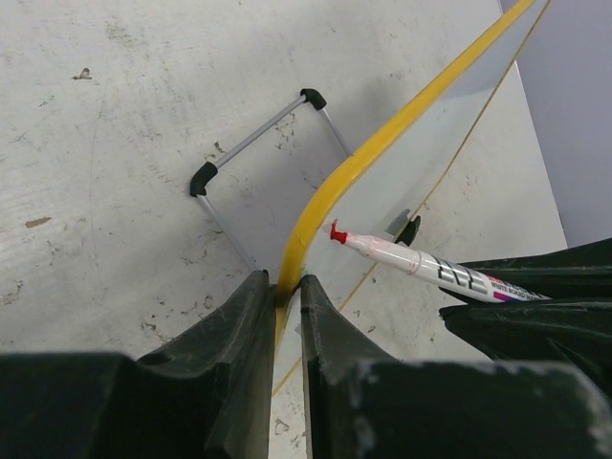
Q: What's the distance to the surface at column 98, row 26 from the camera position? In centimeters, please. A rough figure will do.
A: About 25 centimeters
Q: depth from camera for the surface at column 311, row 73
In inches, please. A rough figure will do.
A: About 15 inches
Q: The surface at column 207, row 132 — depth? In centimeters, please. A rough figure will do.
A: About 29 centimeters
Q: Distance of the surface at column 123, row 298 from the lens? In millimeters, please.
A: About 244 millimeters
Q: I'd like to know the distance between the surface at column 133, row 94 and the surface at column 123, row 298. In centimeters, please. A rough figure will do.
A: About 13 centimeters
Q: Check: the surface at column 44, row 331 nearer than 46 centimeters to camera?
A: Yes
